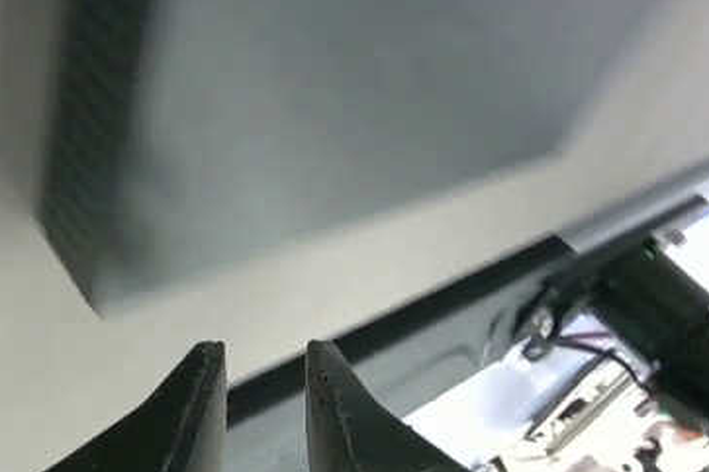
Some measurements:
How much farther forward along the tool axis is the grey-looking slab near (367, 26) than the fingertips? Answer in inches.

1.3 inches.

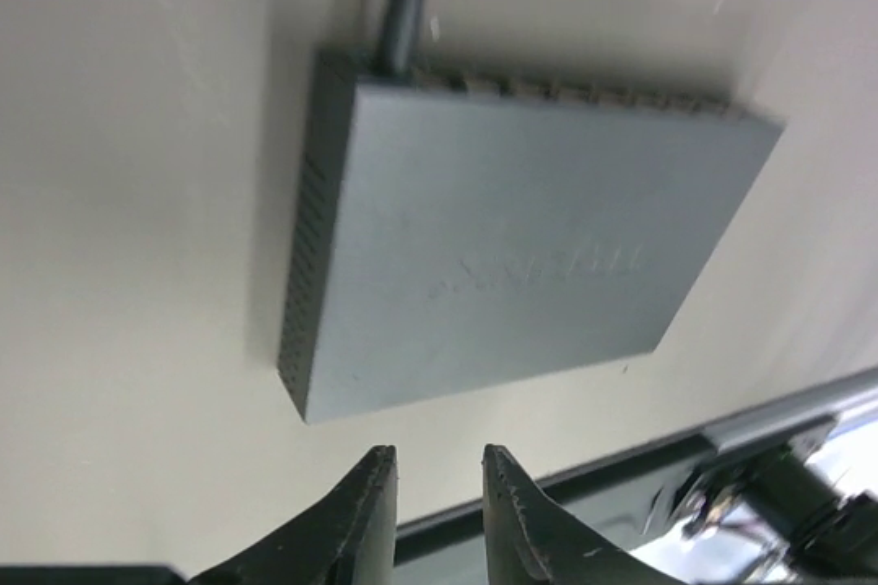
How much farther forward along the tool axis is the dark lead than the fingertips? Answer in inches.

2.5 inches.

